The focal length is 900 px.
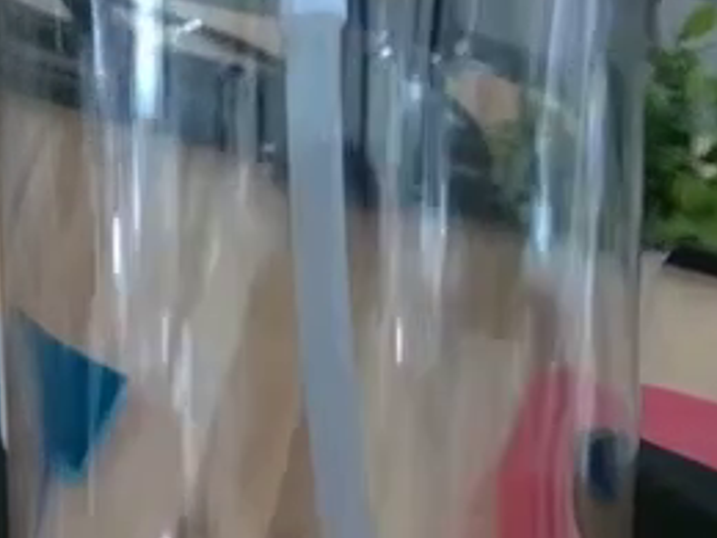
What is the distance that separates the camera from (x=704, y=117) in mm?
520

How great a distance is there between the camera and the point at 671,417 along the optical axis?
19.16 inches

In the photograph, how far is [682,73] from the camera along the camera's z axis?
52.0 centimetres

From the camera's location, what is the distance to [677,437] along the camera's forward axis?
1.625 feet

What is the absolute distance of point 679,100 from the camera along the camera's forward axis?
1.686ft
